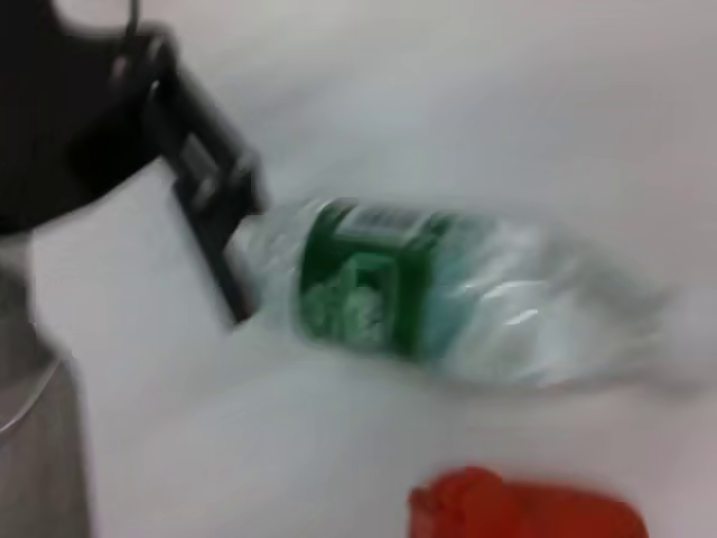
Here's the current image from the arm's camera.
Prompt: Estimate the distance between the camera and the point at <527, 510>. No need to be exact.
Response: ~24 cm.

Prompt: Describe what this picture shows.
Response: A dark gripper is next to a clear bottle with a green label lying on a white surface, with a red object near the bottom edge.

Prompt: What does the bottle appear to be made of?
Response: It seems to be made of clear plastic.

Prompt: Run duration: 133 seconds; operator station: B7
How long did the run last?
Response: 133 seconds

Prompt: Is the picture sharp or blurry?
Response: Blurry

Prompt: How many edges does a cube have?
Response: A cube has twelve edges.

